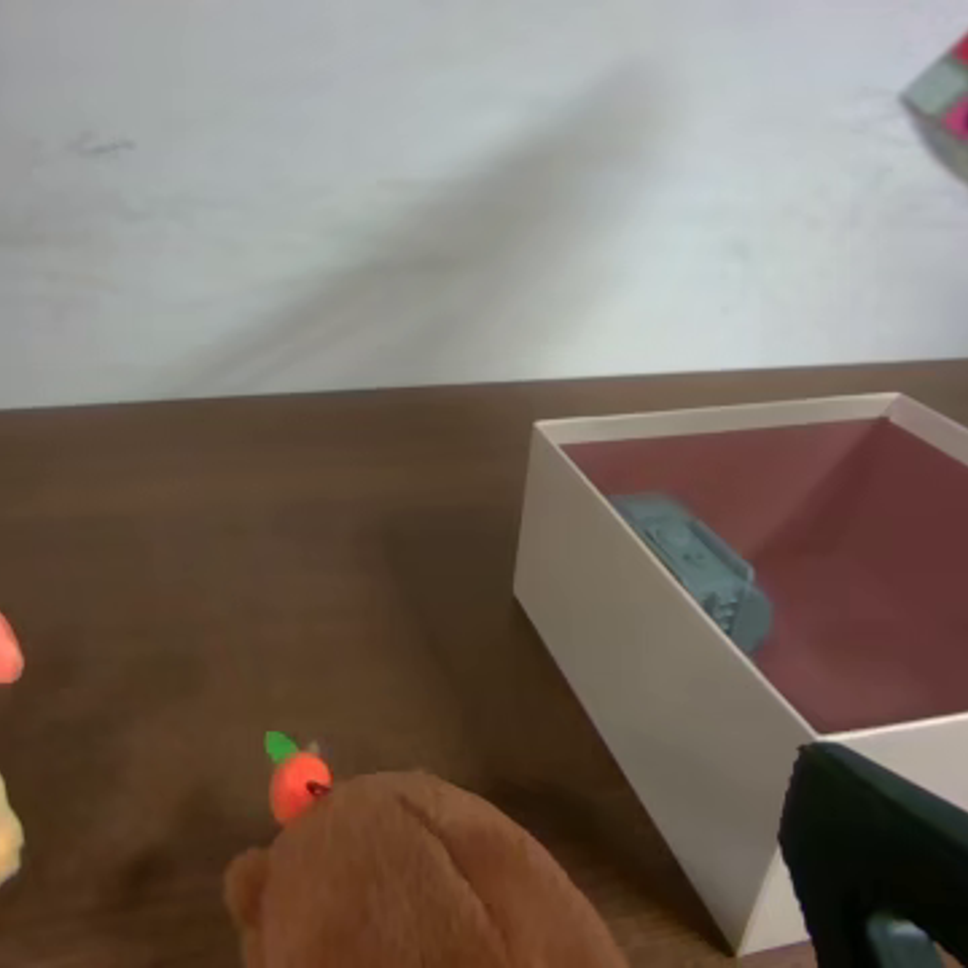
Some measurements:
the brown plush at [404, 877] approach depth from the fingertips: 6.1cm
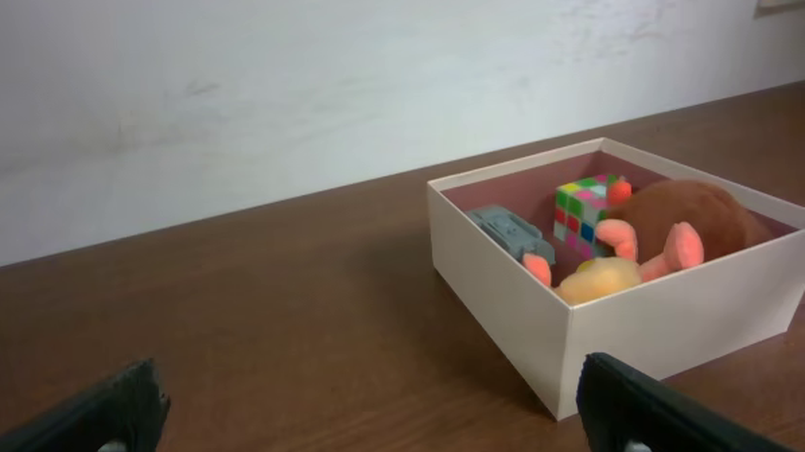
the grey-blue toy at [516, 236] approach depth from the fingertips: 22.8cm
